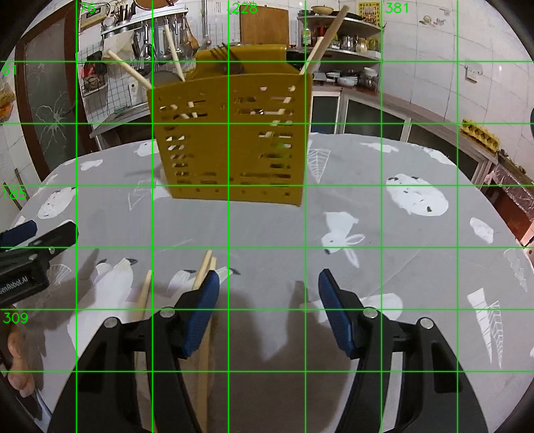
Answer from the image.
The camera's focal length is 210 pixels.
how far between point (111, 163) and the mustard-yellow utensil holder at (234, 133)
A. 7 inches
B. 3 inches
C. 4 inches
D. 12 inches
D
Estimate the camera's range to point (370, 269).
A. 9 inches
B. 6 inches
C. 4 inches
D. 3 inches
B
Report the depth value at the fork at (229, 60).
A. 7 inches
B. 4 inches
A
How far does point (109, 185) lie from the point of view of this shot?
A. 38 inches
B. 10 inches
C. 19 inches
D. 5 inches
B
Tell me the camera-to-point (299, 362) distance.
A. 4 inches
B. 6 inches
A
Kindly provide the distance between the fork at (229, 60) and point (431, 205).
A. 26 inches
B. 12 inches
B
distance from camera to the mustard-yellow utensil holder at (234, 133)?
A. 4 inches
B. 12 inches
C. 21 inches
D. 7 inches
D
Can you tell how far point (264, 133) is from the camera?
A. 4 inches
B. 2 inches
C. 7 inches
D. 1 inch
C
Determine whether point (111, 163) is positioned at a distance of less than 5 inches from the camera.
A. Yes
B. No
B
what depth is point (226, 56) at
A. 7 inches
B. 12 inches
A
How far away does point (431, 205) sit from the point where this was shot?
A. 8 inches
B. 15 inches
A
